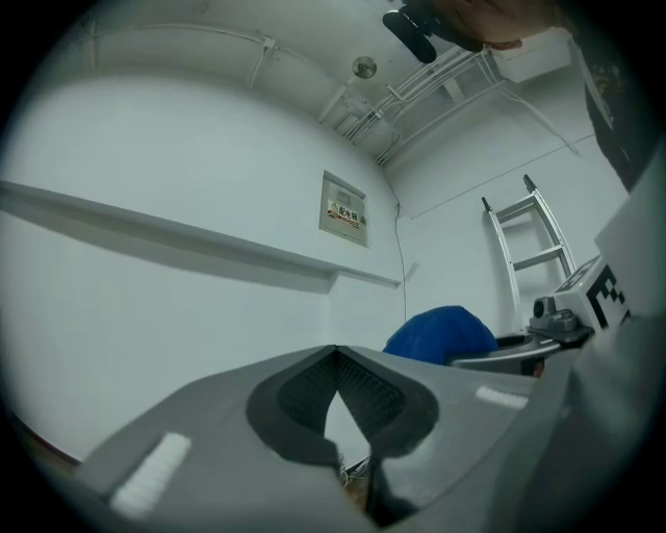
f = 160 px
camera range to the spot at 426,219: 135.5cm.
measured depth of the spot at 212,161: 63.1cm.
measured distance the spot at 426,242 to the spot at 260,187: 137.8cm.
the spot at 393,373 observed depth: 6.7cm.
